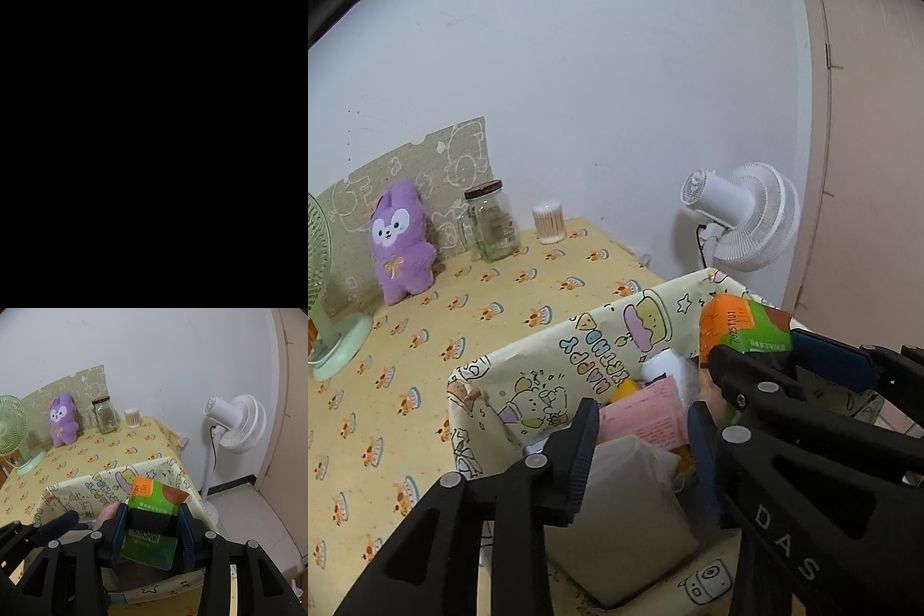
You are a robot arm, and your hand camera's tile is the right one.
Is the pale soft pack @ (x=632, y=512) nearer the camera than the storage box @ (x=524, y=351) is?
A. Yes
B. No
A
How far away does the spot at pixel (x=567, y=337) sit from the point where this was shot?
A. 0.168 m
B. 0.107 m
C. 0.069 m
A
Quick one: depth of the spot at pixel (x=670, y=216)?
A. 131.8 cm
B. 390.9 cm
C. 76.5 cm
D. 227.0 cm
C
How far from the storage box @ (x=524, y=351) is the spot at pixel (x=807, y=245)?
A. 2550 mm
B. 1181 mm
B
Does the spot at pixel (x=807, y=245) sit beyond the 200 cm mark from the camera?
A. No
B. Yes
A
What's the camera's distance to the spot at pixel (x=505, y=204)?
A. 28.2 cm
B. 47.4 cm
B
